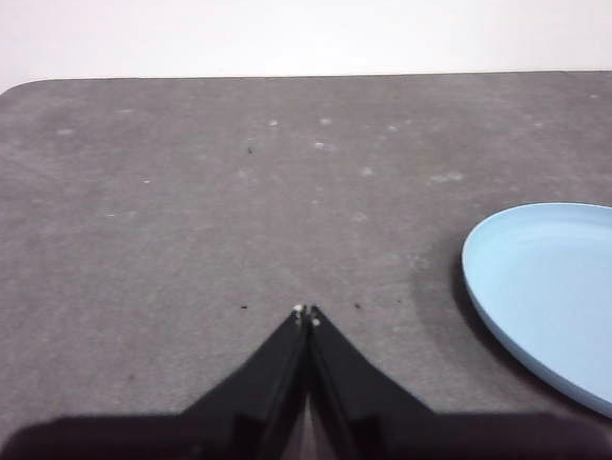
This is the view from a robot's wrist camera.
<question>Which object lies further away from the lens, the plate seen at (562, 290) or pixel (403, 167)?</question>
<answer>pixel (403, 167)</answer>
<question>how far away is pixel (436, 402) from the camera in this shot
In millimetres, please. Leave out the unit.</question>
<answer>250</answer>
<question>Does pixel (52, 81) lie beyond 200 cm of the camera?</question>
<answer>No</answer>
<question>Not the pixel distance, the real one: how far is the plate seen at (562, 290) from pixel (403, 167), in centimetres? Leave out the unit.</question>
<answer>20.7</answer>
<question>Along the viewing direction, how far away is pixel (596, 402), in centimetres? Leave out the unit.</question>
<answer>22.2</answer>
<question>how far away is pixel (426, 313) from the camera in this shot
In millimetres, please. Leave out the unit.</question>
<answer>306</answer>
